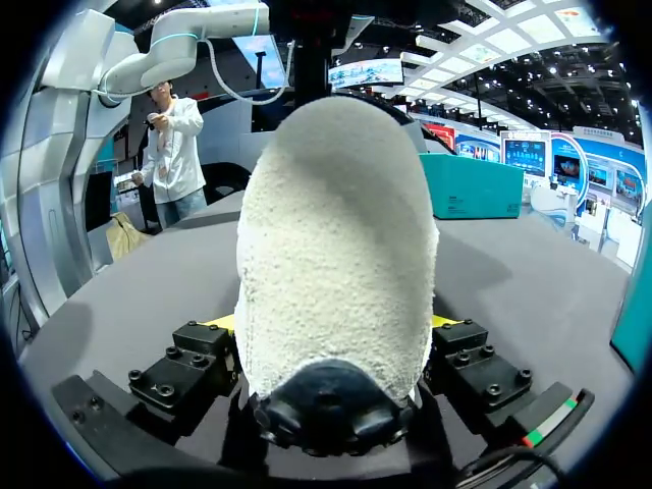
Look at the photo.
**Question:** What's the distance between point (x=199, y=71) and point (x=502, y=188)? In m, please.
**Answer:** Approx. 5.028 m.

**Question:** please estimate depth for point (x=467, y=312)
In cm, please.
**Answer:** Approx. 14.9 cm.

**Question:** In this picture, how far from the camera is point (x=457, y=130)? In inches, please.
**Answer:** Approx. 217.3 in.

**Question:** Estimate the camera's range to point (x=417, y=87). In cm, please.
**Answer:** Approx. 520.4 cm.

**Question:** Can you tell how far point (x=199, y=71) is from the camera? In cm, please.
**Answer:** Approx. 279.5 cm.

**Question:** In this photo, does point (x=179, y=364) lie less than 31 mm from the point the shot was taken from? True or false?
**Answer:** False.

